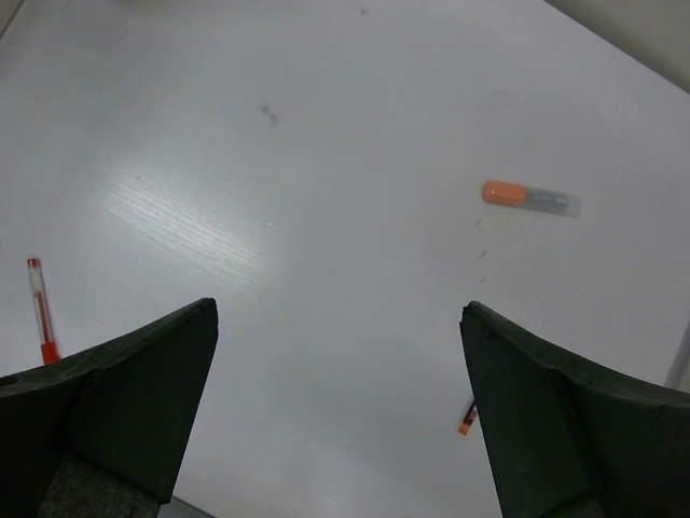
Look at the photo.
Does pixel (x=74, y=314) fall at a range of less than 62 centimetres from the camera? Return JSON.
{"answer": true}

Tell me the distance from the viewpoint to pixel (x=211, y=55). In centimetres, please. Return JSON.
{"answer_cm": 45.9}

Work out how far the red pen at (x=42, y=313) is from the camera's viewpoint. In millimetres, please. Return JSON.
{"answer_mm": 408}

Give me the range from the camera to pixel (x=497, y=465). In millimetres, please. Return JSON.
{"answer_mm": 112}

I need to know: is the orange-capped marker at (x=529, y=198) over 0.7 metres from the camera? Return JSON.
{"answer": false}

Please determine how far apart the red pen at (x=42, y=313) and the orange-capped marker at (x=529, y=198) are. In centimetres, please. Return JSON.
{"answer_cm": 52.5}

